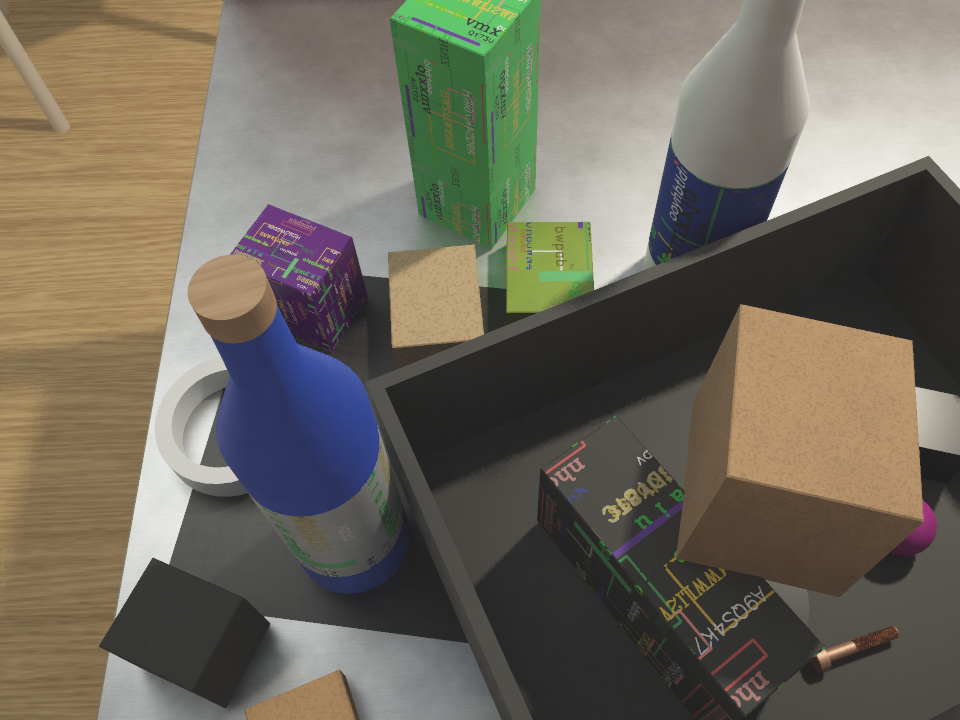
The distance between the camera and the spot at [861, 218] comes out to 60.4 cm.
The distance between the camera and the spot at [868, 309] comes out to 66.9 cm.
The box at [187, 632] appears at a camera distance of 50.6 cm.
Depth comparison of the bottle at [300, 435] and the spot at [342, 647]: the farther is the spot at [342, 647].
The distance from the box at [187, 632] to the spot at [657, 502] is 27.7 cm.
